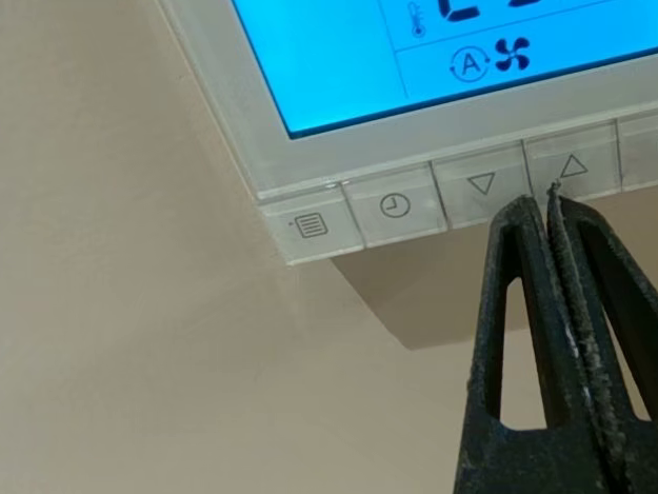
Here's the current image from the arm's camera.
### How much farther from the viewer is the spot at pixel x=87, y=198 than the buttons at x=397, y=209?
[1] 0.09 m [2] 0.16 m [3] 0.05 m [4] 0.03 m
4

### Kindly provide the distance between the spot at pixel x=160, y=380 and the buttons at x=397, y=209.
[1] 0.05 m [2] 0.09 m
2

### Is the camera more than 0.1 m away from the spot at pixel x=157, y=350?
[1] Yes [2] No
1

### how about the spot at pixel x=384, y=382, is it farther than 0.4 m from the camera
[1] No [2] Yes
1

